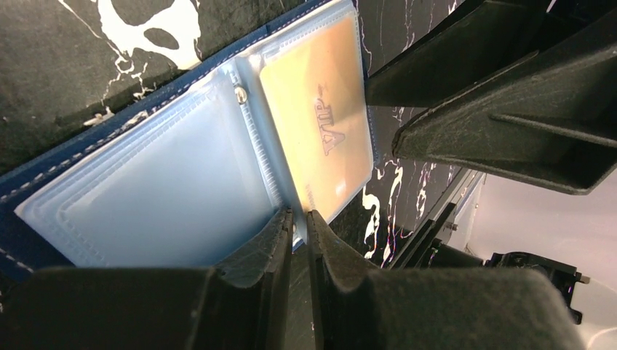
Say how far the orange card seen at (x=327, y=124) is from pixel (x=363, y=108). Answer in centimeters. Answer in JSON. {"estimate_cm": 2.9}
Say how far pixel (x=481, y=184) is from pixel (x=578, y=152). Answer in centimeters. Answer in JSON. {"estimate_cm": 52.6}
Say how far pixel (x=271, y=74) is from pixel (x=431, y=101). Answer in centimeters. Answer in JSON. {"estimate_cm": 9.2}
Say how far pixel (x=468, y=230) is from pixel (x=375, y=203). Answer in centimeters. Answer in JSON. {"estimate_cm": 50.3}
